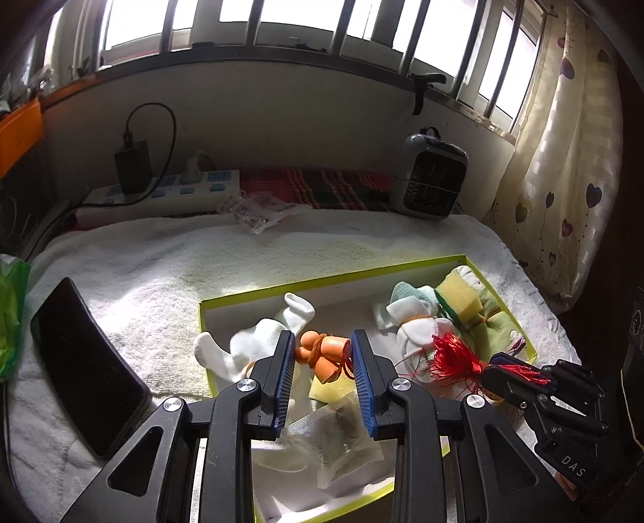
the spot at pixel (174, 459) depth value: 1.7 inches
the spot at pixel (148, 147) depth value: 11.5 inches
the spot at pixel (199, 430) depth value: 2.4 inches
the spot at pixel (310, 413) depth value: 4.8 inches
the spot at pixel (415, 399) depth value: 2.7 inches
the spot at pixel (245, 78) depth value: 11.0 inches
